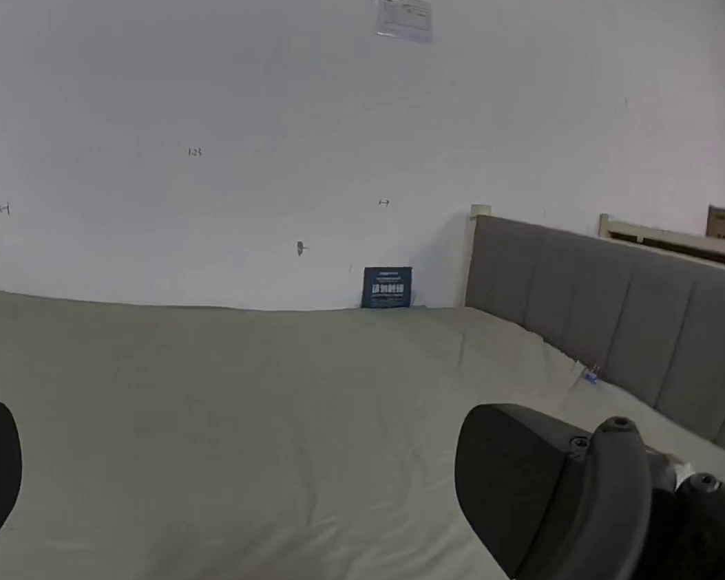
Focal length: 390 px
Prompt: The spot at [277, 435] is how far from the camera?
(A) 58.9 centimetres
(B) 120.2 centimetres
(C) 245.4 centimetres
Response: A

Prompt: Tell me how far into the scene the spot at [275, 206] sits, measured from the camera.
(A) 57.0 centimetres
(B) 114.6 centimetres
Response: B

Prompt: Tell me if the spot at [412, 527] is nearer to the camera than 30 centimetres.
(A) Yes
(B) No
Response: B

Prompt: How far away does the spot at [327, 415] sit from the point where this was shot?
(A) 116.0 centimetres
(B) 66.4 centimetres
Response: B

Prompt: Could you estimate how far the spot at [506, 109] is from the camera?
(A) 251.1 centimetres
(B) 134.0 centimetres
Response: B

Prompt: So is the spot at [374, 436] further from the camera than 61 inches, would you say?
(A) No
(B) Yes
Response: A

